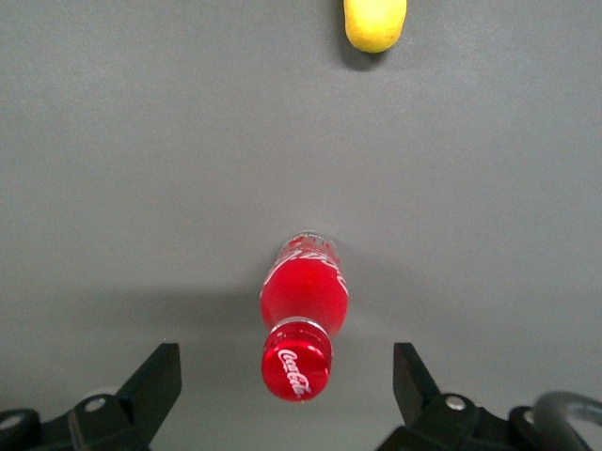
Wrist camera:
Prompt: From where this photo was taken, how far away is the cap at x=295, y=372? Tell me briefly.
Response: Looking through the camera, the cap at x=295, y=372 is about 13.1 centimetres away.

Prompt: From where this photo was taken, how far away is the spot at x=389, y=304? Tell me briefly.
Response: Looking through the camera, the spot at x=389, y=304 is about 32.7 centimetres away.

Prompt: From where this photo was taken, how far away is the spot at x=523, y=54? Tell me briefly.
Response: Looking through the camera, the spot at x=523, y=54 is about 29.6 centimetres away.

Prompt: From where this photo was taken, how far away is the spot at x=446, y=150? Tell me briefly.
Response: Looking through the camera, the spot at x=446, y=150 is about 30.8 centimetres away.

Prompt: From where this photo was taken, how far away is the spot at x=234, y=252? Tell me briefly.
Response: Looking through the camera, the spot at x=234, y=252 is about 32.3 centimetres away.

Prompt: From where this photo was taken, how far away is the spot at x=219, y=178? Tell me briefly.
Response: Looking through the camera, the spot at x=219, y=178 is about 31.4 centimetres away.

